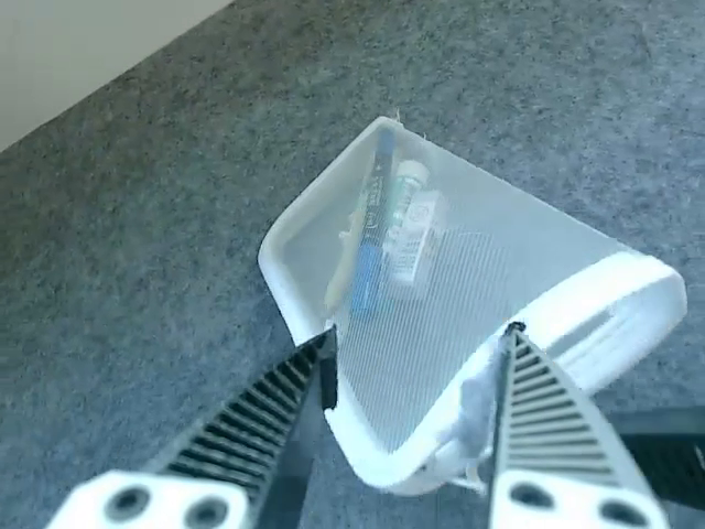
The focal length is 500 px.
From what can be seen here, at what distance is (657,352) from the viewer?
256mm

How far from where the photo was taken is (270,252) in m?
0.311

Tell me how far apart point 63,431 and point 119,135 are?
0.220m

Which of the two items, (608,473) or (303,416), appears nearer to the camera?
(608,473)

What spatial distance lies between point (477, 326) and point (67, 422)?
265 mm

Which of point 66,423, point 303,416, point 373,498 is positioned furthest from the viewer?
point 66,423

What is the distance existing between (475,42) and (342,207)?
0.495 feet

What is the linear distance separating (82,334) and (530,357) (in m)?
0.321

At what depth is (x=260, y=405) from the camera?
0.101 m

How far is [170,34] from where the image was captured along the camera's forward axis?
0.423 meters

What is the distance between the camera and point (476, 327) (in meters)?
0.247

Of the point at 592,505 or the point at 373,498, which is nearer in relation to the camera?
the point at 592,505

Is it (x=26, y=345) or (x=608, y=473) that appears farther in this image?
(x=26, y=345)

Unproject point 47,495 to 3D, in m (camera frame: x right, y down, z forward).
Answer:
(-0.187, 0.145, 0.307)

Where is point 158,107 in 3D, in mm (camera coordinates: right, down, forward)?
(-151, -120, 393)

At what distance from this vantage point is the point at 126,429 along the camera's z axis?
0.310 metres

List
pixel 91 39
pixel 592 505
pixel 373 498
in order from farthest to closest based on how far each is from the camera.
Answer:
pixel 91 39
pixel 373 498
pixel 592 505

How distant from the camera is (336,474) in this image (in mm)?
273

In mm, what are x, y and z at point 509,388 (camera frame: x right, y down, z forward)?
(32, 26, 102)

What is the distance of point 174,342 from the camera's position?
0.322m

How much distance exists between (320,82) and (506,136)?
14.0cm

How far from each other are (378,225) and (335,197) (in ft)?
0.130

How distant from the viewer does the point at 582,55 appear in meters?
0.322
